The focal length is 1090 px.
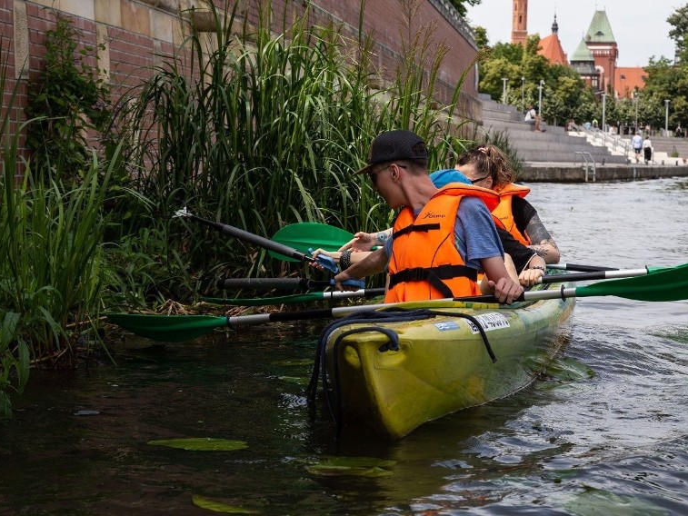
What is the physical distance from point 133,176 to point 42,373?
7.63ft

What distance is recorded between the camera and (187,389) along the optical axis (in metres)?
5.26

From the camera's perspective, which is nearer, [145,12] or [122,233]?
[122,233]

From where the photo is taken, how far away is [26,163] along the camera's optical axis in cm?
575

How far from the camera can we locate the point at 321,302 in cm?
739

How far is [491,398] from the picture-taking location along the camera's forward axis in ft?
16.7

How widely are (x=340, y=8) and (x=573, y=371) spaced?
1295 centimetres

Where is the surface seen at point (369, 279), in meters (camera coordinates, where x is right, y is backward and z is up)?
(0.17, -7.39, -0.14)

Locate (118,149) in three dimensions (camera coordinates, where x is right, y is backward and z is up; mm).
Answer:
(-1093, -5302, 527)

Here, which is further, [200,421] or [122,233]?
[122,233]

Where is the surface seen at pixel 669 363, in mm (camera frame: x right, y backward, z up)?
(1951, -6532, -635)

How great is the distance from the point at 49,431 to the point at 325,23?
1108 centimetres

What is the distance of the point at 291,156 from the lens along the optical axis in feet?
22.3

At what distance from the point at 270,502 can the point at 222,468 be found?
17.1 inches

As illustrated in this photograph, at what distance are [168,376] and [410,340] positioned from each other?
1.82 m

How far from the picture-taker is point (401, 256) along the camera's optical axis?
16.3 feet

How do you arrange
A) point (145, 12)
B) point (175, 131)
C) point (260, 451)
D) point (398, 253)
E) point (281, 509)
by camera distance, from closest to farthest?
point (281, 509)
point (260, 451)
point (398, 253)
point (175, 131)
point (145, 12)

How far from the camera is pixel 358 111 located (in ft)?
23.8

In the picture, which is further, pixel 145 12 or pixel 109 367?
pixel 145 12

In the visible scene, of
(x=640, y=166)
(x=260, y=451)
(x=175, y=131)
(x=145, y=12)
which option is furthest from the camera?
(x=640, y=166)

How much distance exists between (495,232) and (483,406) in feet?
2.64

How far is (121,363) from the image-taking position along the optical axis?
5.76m

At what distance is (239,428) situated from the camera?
452 cm
